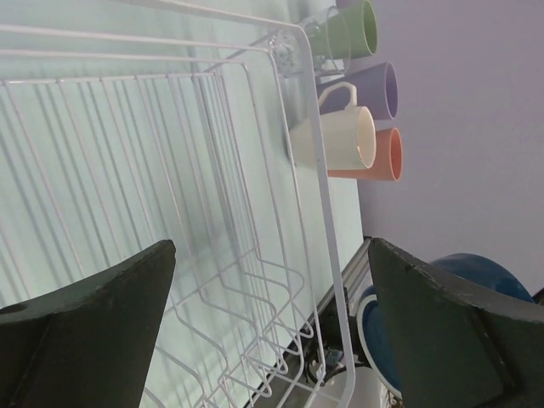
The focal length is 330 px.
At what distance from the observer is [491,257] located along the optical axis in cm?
70.8

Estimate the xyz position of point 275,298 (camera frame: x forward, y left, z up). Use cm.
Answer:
(46.1, -0.1, -12.8)

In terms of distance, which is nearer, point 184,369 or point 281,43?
point 184,369

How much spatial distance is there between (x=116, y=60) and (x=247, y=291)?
281mm

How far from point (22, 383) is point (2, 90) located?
209 mm

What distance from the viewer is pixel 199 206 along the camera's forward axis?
0.340 meters

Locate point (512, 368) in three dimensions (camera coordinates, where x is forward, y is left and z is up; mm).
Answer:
(60, -43, -30)

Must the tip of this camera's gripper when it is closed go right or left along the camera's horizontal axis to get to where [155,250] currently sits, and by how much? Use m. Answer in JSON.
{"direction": "left", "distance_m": 0.044}

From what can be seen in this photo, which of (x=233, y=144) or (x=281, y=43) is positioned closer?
(x=233, y=144)

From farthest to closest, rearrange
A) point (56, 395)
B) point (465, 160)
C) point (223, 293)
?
point (465, 160)
point (223, 293)
point (56, 395)

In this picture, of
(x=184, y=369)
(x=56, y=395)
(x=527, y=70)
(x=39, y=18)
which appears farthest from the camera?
(x=527, y=70)

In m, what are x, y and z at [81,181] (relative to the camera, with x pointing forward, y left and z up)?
(0.240, 0.141, 0.018)

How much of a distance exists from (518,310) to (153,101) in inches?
11.72

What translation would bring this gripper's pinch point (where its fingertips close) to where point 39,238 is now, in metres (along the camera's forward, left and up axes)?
(0.067, 0.154, -0.003)

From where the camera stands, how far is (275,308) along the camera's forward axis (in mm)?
439

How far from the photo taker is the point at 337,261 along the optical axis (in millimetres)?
354

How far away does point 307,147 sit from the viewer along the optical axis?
1.511 ft

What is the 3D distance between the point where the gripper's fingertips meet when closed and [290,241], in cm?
35.1

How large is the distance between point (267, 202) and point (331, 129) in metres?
0.128

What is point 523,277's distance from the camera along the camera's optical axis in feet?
2.258

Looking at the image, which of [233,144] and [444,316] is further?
[233,144]

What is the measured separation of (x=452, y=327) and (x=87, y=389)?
90mm

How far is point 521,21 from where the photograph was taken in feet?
1.847

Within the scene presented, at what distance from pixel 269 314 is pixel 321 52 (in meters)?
0.372

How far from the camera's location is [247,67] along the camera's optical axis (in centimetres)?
40.9

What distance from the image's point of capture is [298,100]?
0.521 meters

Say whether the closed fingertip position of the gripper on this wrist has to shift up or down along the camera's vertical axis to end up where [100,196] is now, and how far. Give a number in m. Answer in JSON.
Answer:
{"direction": "up", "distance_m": 0.025}
